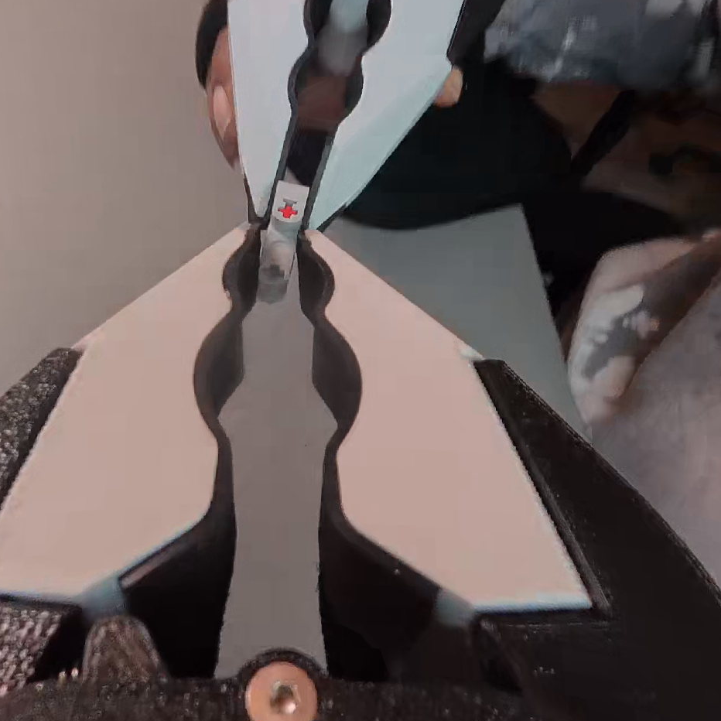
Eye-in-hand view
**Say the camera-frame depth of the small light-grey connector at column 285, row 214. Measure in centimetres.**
15.2

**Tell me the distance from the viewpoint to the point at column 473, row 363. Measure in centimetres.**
9.8

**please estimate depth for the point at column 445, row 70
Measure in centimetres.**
17.1

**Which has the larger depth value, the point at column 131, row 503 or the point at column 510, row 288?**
point at column 510, row 288

